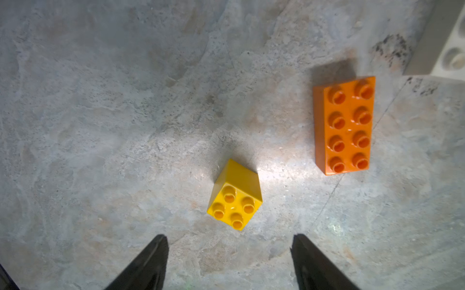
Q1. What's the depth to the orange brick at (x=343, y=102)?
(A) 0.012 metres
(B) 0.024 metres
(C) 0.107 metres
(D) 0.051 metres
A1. (C) 0.107 metres

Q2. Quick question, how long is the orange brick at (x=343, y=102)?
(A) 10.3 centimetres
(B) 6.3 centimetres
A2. (B) 6.3 centimetres

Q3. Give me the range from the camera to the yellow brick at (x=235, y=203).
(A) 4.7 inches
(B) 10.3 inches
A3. (A) 4.7 inches

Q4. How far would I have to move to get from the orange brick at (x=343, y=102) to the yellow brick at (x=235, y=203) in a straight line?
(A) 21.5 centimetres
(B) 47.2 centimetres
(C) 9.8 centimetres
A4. (C) 9.8 centimetres

